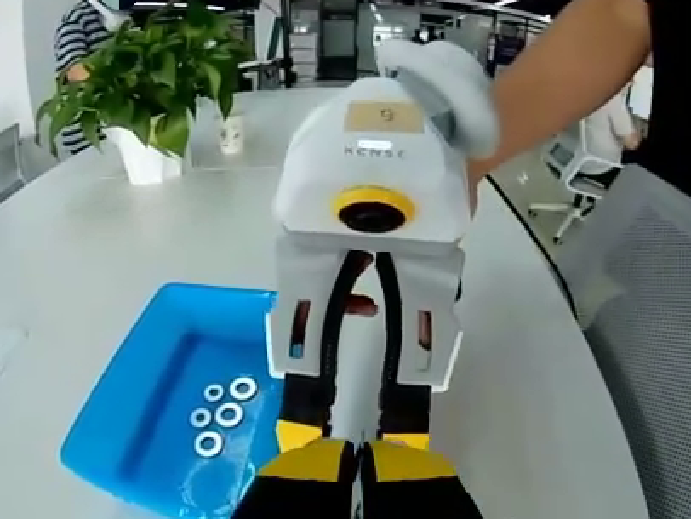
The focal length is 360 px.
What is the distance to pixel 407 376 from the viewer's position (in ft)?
0.487

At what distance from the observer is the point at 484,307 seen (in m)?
0.320

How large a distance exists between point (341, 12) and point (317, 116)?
6.358 m

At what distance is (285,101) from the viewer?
1285mm

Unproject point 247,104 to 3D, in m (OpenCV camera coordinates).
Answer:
(-0.381, -0.605, 1.273)

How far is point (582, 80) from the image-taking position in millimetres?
195

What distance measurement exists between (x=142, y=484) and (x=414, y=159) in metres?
0.239

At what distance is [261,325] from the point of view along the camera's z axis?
0.875 ft

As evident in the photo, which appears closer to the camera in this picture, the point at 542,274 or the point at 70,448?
the point at 70,448

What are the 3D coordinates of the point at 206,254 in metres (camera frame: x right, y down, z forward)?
(-0.161, -0.007, 0.395)

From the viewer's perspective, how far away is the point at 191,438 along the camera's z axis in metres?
0.205

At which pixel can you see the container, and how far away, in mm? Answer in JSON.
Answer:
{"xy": [152, 421], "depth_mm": 211}

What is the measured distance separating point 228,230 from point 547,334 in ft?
1.250

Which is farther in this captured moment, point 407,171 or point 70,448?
point 70,448

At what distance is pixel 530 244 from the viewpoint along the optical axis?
0.418 meters

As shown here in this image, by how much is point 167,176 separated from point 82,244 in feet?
0.766

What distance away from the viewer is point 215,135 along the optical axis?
869 mm
